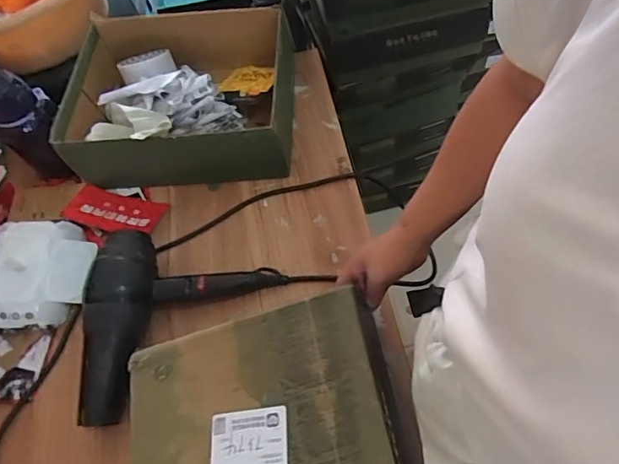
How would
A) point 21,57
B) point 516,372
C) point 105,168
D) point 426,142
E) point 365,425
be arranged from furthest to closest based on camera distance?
1. point 426,142
2. point 21,57
3. point 105,168
4. point 365,425
5. point 516,372

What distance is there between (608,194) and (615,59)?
0.066m

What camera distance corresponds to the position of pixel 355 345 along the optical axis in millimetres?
504

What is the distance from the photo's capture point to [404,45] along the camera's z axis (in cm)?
94.0

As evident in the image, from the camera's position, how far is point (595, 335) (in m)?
0.202

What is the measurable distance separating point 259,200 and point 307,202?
7.7cm

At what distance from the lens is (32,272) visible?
2.335 feet

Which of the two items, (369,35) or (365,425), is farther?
(369,35)

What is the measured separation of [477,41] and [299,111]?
0.439 m

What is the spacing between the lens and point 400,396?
2.098 ft

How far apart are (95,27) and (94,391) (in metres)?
0.569

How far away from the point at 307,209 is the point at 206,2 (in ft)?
3.829

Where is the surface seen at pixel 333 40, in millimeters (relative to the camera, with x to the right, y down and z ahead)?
(47, -365, 900)

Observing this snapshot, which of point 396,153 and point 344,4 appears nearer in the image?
point 344,4

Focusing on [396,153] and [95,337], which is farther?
[396,153]

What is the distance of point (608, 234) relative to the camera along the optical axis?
0.655ft

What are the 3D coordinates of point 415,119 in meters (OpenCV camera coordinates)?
(0.269, -0.287, 1.199)

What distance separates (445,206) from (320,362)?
0.679 ft

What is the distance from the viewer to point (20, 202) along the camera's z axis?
0.789 metres

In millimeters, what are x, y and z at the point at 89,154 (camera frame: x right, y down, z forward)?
(-308, -113, 733)

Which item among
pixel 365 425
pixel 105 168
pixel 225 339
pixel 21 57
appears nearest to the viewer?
pixel 365 425

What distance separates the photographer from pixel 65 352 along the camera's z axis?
2.385 feet

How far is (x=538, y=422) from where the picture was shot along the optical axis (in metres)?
0.240
